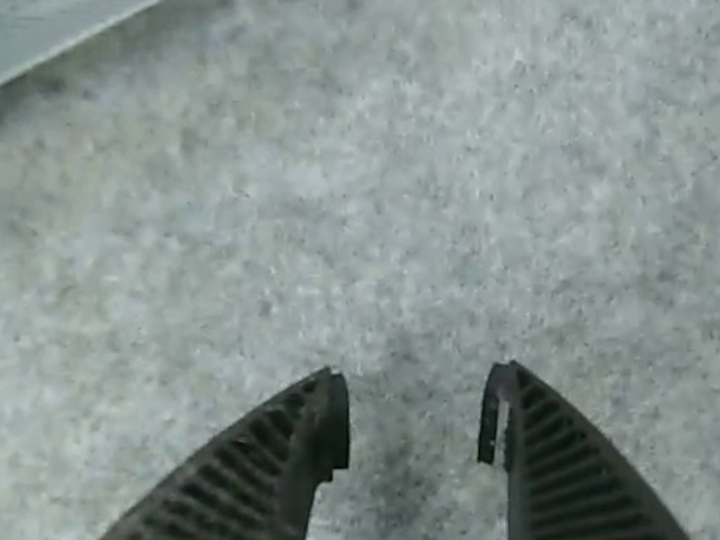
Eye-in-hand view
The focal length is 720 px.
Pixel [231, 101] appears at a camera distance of 5.5 inches.
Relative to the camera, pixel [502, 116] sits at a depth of 5.6 inches.
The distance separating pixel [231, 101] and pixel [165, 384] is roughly 2.1 inches.
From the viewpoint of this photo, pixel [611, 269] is 5.5 inches away.
